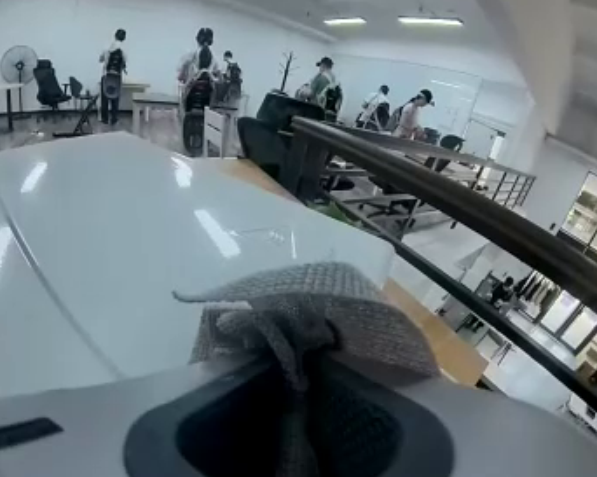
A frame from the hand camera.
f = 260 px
How far does the camera sit from the bunched grey cloth at pixel <322, 308>? Tell me briefly. -> The distance from the camera to the bunched grey cloth at pixel <322, 308> is 0.10 m.
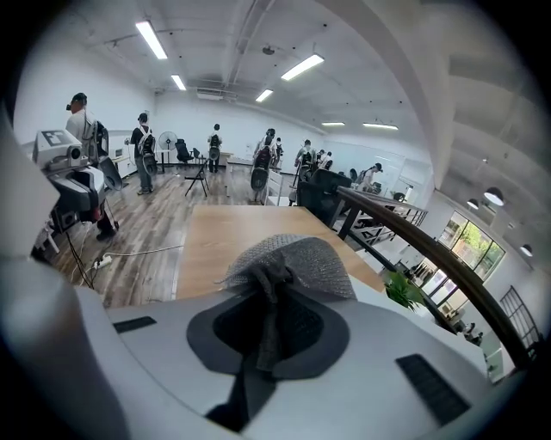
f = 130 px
How far does the camera sit from the grey cloth at pixel <287, 259>? Tell me briefly. -> The distance from the camera to the grey cloth at pixel <287, 259> is 0.09 m.
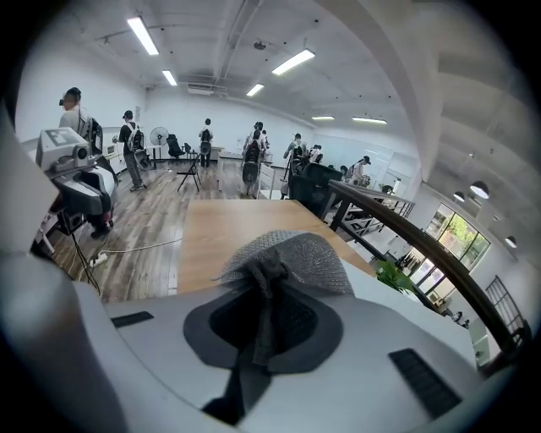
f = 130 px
How far does the camera sit from the cloth at pixel <292, 258>? Tell me briefly. -> The distance from the camera to the cloth at pixel <292, 258> is 0.09 m.
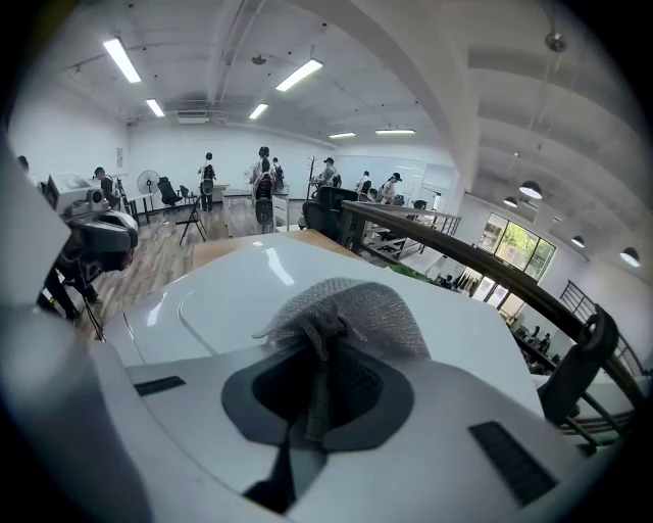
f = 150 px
How far does the camera sit from the cloth at pixel <347, 307>? Tell me briefly. -> The distance from the camera to the cloth at pixel <347, 307> is 0.09 m.
